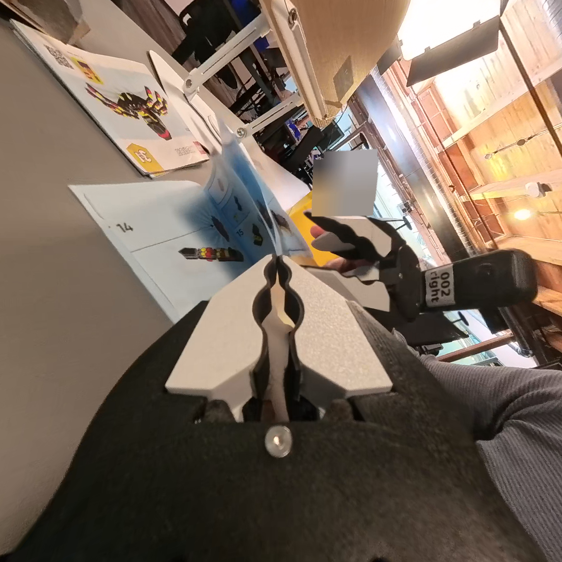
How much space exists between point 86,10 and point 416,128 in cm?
637.1

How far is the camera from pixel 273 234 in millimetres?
164

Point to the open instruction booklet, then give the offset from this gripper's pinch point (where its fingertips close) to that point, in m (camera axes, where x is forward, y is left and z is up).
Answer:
[158, 243], offset (0.006, 0.082, 0.010)

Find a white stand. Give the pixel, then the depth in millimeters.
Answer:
(170, 73), 345 millimeters

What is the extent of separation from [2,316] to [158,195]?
0.12m

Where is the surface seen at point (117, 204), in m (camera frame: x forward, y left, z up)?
(0.145, 0.101, 0.047)

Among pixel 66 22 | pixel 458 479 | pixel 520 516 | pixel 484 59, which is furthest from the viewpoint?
pixel 484 59

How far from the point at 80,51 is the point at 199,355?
0.879 feet

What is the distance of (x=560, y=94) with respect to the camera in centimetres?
181.0

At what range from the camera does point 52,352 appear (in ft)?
0.29

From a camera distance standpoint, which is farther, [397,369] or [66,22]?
[66,22]

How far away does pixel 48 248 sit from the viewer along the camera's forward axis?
10.4 cm

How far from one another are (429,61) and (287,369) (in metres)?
0.97

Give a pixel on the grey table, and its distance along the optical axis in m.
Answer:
(45, 212), 0.110 m

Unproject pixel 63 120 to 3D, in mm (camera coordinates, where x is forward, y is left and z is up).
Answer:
(145, 134, 99)

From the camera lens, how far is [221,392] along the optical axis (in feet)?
0.21

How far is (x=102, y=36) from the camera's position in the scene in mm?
235

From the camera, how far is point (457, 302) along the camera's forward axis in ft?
0.70

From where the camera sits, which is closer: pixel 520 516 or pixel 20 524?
pixel 20 524

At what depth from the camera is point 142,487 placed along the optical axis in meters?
0.04
